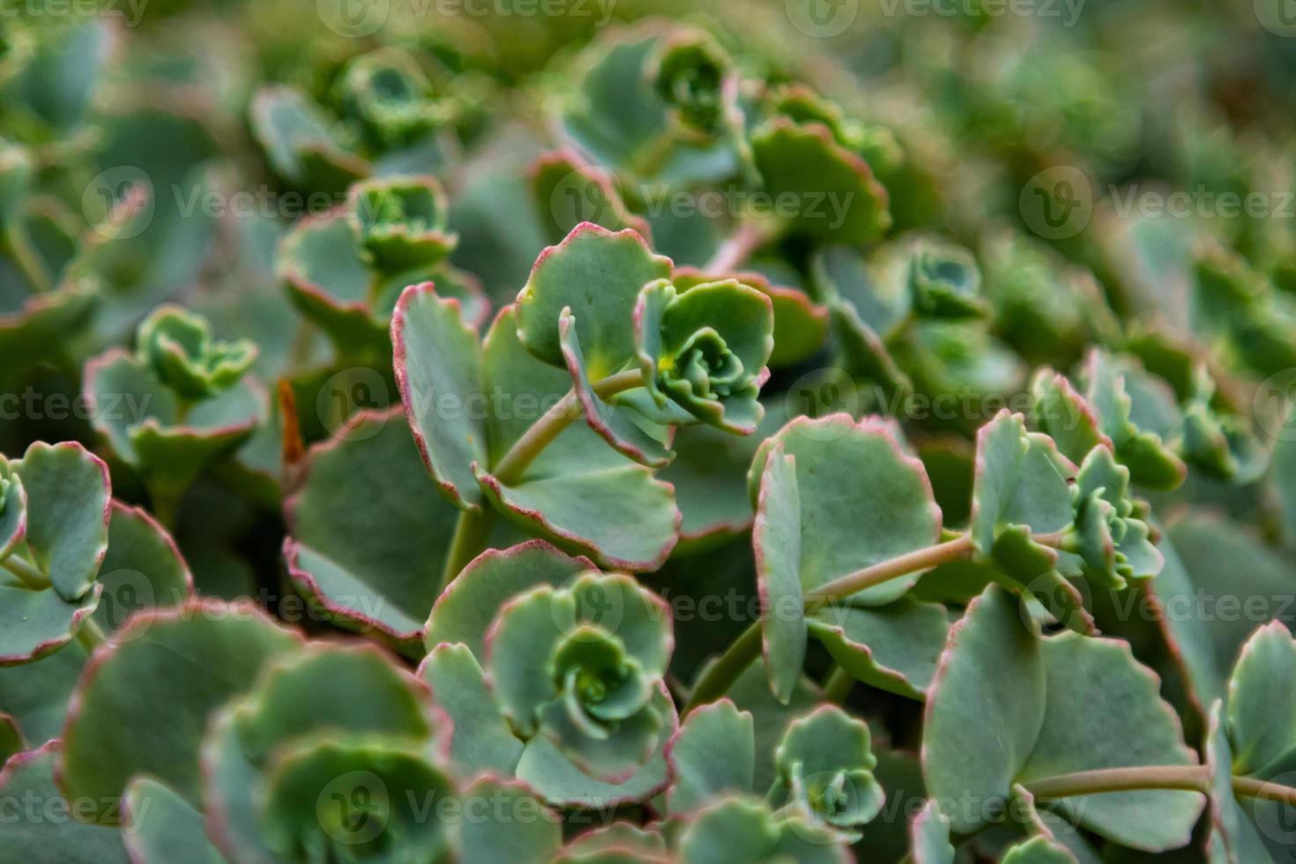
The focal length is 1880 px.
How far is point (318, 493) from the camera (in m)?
0.21
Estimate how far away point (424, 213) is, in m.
0.22
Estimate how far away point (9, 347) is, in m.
0.22
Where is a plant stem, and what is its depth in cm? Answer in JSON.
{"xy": [815, 601], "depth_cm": 19.3}
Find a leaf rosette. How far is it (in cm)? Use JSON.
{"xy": [554, 676], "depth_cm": 16.6}
